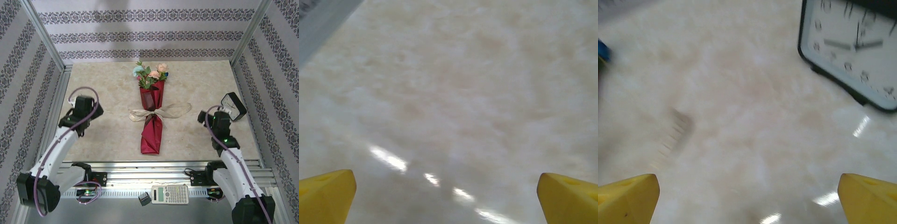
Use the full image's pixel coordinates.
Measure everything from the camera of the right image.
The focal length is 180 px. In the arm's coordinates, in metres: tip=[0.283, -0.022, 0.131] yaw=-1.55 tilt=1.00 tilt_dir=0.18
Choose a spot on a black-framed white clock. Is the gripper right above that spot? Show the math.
Black-framed white clock: at (852, 51)
Spot straight below the gripper: (774, 201)
Gap right in the image ≈ 0.102 m
Gap up in the image ≈ 0.142 m
Image right, in the arm's axes = (cos(yaw), sin(yaw)) = (cos(-1.55), sin(-1.55)) = (0.021, -1.000)
Image up, in the arm's axes = (-sin(yaw), cos(yaw)) = (1.000, 0.021)
Move = gap right · image right + gap up · image up = 0.102 · (0.021, -1.000) + 0.142 · (1.000, 0.021) = (0.144, -0.099) m
Goal = tip + move = (0.283, -0.022) + (0.144, -0.099) = (0.427, -0.121) m
Distance to move = √(0.144² + (-0.099)²) = 0.175 m
Lined up (within 0.02 m)? 0.175 ≥ 0.02, so no
